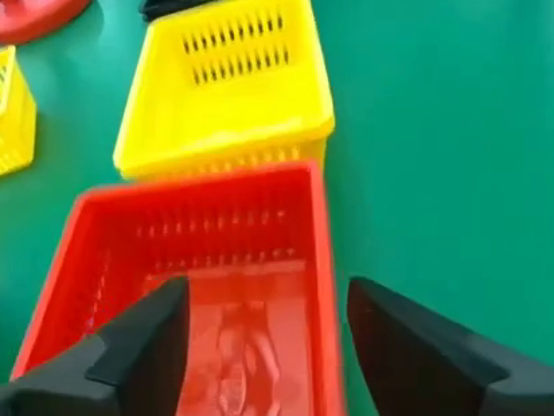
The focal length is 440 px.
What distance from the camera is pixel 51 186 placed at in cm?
33.6

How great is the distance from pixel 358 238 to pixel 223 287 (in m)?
0.080

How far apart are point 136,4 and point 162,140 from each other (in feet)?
1.118

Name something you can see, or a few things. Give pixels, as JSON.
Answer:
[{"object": "red basket", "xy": [195, 295]}]

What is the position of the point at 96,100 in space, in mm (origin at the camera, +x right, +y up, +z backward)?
(-174, 103, -404)

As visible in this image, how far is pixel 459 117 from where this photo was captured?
0.969 ft

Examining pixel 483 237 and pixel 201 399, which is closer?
pixel 201 399

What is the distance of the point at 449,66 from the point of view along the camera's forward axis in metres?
0.329

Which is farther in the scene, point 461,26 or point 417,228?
point 461,26

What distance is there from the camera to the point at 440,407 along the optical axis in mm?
68

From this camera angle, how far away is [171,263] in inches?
9.25

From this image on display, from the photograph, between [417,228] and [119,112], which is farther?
[119,112]

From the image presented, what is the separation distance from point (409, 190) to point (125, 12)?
1.411 ft

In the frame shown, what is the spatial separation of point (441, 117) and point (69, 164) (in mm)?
284

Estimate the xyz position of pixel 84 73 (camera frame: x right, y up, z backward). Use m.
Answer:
(-0.204, 0.142, -0.444)

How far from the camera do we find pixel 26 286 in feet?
0.903

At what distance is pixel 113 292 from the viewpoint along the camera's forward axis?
0.695ft

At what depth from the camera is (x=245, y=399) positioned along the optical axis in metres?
0.198
